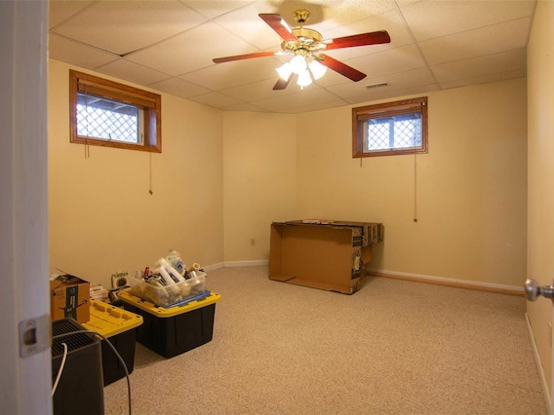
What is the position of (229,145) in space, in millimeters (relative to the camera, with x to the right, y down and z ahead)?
(-728, -962, 4788)

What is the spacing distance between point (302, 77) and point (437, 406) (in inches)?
92.2

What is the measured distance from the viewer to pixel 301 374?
75.9 inches

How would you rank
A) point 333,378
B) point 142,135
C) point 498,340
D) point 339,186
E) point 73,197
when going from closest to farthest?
point 333,378 → point 498,340 → point 73,197 → point 142,135 → point 339,186

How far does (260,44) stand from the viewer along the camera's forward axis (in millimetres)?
2685

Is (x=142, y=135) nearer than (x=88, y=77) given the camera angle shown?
No

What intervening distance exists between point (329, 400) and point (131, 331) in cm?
127

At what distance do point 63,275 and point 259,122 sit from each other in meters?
3.32

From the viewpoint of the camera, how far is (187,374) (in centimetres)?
196

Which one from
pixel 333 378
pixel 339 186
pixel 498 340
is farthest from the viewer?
pixel 339 186

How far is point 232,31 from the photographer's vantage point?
2.47m

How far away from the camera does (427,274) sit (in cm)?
389

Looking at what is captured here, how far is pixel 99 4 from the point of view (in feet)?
7.06

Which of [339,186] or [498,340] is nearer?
[498,340]

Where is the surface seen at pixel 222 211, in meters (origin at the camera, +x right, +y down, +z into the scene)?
(-0.84, 0.07, 4.80)

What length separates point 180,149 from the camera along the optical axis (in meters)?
4.17

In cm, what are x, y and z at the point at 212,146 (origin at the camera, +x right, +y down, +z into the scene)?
(-96, -91, 460)

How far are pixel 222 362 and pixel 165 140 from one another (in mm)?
2882

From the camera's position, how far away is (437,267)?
3.82 metres

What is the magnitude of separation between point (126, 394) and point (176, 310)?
0.53 m

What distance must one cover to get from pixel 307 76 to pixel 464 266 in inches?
116

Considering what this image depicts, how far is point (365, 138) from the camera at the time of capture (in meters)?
4.40

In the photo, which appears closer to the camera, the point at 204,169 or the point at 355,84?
the point at 355,84
